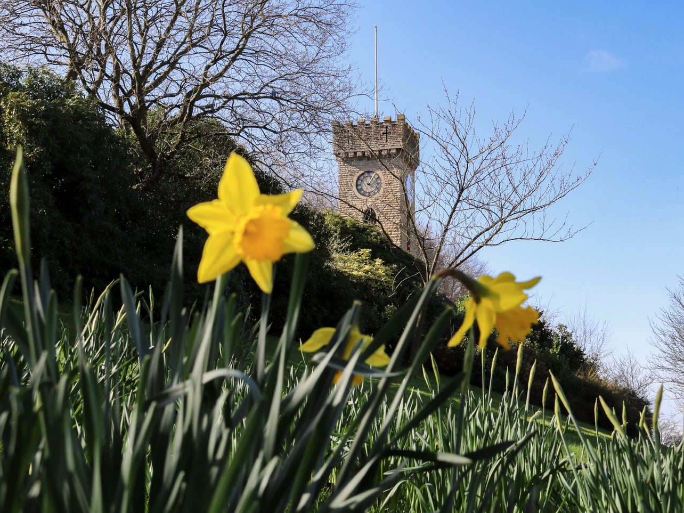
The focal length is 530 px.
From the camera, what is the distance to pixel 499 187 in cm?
776

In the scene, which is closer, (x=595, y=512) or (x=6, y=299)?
(x=6, y=299)

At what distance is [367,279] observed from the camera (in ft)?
41.1

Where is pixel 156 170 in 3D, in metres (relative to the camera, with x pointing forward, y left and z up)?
(8.43, 2.96, 1.37)

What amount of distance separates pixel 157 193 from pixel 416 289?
285 inches

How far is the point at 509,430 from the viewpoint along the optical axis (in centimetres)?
150

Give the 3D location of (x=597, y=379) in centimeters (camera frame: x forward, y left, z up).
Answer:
(1060, -503, -242)

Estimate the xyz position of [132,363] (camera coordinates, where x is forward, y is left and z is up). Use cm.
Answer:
(169, 67, -34)

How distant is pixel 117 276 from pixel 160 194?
5.47ft

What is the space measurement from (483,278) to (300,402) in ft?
0.80

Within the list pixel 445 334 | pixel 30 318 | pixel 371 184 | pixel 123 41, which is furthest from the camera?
pixel 371 184

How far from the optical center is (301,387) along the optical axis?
1.87 feet

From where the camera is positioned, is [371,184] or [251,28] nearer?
[251,28]

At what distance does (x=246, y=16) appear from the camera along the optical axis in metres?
8.83

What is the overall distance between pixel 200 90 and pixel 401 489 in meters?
8.52

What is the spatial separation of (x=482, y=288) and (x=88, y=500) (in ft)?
1.54

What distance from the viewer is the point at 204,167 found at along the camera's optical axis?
27.6 feet

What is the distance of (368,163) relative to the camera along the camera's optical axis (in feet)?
85.8

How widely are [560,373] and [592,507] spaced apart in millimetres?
9648

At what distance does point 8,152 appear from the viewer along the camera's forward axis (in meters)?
6.23

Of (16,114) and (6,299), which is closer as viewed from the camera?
(6,299)

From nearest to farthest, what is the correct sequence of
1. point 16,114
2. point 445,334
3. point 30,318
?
point 30,318 < point 16,114 < point 445,334

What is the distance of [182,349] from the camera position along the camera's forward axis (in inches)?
24.3
